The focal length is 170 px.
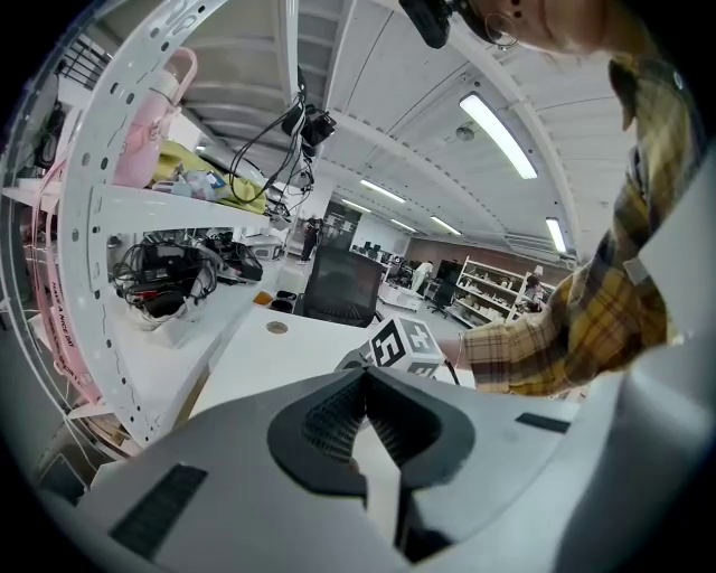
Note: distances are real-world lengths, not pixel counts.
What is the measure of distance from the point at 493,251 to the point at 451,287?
1694 mm

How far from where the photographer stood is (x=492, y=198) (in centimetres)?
264.4

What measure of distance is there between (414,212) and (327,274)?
15.956 ft

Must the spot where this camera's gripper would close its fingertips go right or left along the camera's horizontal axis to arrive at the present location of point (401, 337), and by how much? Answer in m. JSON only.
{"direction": "right", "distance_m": 0.037}

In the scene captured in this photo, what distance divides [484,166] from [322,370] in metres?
3.246

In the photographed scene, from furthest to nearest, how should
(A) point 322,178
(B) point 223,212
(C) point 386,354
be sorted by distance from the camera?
(A) point 322,178 > (B) point 223,212 > (C) point 386,354

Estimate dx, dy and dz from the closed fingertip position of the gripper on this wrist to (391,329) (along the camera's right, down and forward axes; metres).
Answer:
(0.028, 0.001, 0.092)

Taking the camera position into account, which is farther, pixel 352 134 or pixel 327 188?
pixel 327 188

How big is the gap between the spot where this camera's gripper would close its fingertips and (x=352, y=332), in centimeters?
46.9

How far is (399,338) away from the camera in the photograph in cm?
18.4

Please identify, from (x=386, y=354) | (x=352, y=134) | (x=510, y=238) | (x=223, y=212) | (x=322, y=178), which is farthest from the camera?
(x=322, y=178)

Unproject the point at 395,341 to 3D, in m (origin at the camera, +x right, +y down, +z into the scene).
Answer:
(0.039, 0.066, 0.189)

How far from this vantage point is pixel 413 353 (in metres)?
0.165

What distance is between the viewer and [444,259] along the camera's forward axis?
17.873ft

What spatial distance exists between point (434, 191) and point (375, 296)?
145.16 inches

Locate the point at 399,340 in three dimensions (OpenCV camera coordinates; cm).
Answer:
(4.3, 6.3, 18.3)

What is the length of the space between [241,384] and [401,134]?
3233 millimetres

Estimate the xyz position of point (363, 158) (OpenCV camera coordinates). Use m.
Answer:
(0.029, -2.813, 3.224)

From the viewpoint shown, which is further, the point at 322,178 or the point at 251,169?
the point at 322,178

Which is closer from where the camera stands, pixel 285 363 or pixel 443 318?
pixel 285 363

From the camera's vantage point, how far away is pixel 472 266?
15.111 ft

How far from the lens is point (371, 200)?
4.919m

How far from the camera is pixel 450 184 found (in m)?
2.795

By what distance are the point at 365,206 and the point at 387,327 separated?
5.433 metres

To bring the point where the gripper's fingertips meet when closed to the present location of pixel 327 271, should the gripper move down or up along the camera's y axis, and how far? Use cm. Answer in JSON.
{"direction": "up", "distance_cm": 14.5}

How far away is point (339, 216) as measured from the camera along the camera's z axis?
5185 mm

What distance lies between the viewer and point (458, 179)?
2661 millimetres
